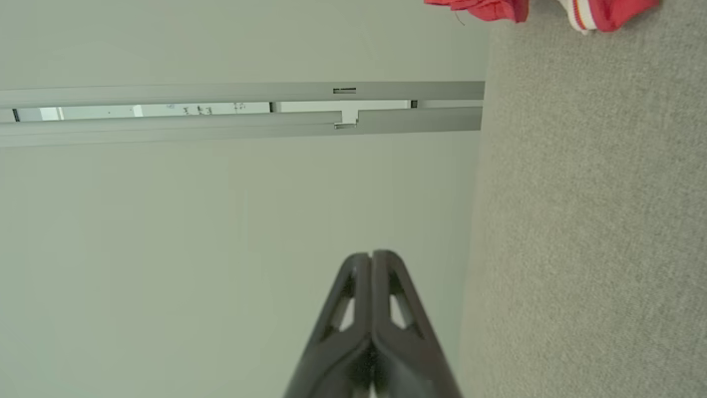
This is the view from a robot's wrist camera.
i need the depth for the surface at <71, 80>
around 709 millimeters
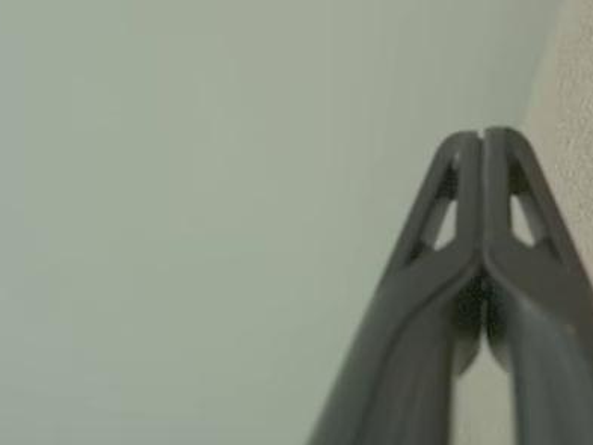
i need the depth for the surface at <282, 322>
around 1046 millimeters
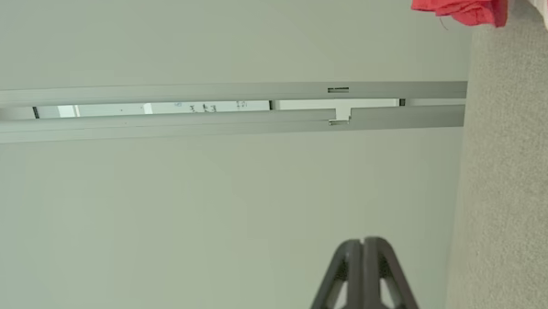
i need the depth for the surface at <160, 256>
around 845 millimeters
